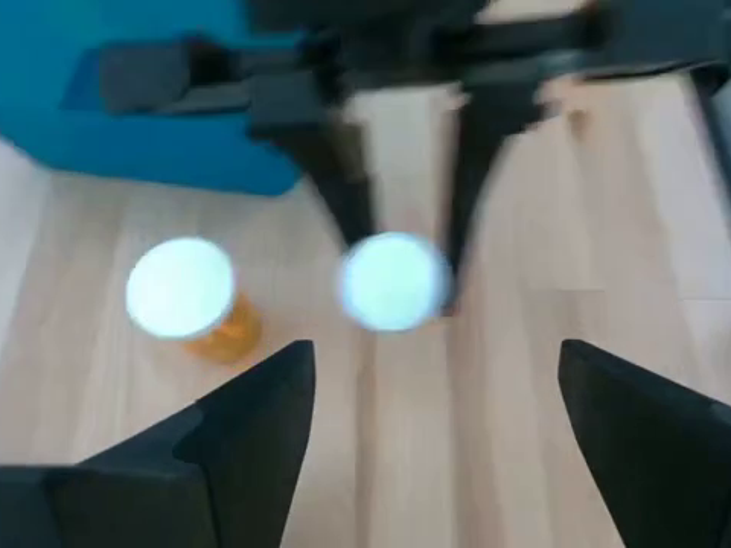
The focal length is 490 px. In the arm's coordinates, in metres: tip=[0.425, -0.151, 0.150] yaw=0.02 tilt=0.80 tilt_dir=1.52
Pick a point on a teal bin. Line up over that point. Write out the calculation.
Teal bin: at (14, 70)
Going straight down, the gripper lands at: (397, 447)
Error right in the picture ≈ -0.223 m
Error up in the picture ≈ 0.200 m
Picture right, in the arm's axes = (cos(yaw), sin(yaw)) = (cos(0.02), sin(0.02)) = (1.000, 0.020)
Picture up, in the arm's axes = (-sin(yaw), cos(yaw)) = (-0.020, 1.000)
Move = error right × picture right + error up × picture up = -0.223 × (1.000, 0.020) + 0.200 × (-0.020, 1.000) = (-0.227, 0.196) m
New position = tip + move = (0.425, -0.151) + (-0.227, 0.196) = (0.198, 0.045) m
Length of the move = √((-0.227)² + 0.196²) = 0.300 m
Already lined up (within 0.02 m)? 0.300 ≥ 0.02, so no
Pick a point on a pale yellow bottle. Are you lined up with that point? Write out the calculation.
Pale yellow bottle: at (189, 306)
Going straight down, the gripper lands at: (397, 447)
Error right in the picture ≈ -0.089 m
Error up in the picture ≈ 0.047 m
Picture right, in the arm's axes = (cos(yaw), sin(yaw)) = (cos(0.02), sin(0.02)) = (1.000, 0.020)
Picture up, in the arm's axes = (-sin(yaw), cos(yaw)) = (-0.020, 1.000)
Move = error right × picture right + error up × picture up = -0.089 × (1.000, 0.020) + 0.047 × (-0.020, 1.000) = (-0.090, 0.045) m
New position = tip + move = (0.425, -0.151) + (-0.090, 0.045) = (0.335, -0.106) m
Length of the move = √((-0.090)² + 0.045²) = 0.101 m
Lined up (within 0.02 m)? 0.101 ≥ 0.02, so no
